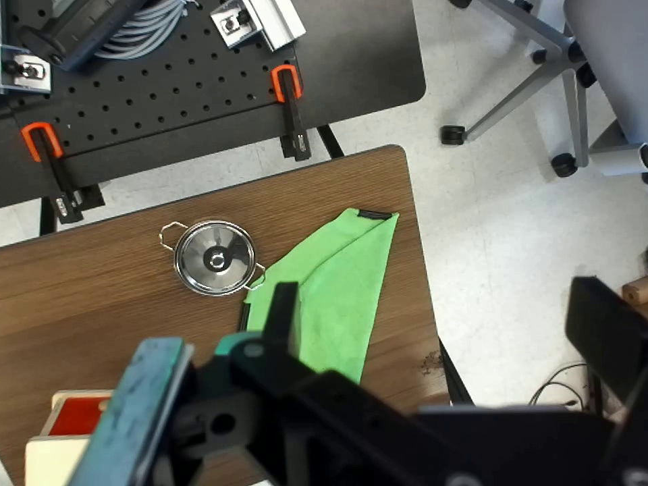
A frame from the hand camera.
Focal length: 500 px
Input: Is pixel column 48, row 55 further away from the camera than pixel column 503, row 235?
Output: Nope
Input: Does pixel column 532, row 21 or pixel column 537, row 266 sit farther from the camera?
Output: Pixel column 537, row 266
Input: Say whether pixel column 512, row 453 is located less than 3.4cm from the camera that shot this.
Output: Nope
